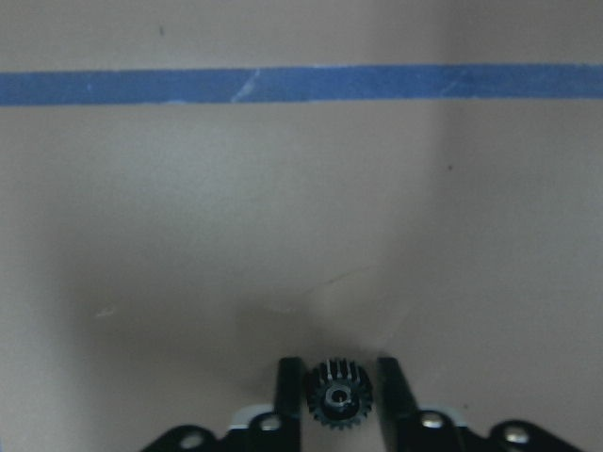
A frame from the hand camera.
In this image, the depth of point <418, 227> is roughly 0.142 m.
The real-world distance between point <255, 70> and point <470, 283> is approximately 0.098 m.
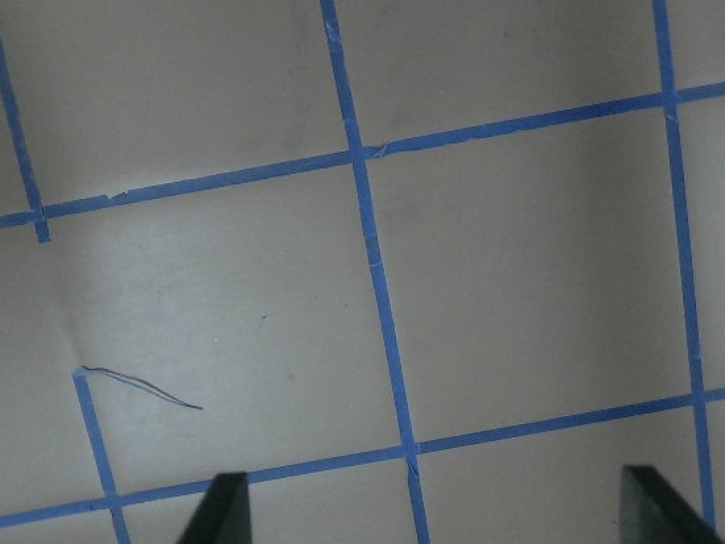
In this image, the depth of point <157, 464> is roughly 0.508 m.
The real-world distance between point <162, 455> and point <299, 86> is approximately 0.313 m.
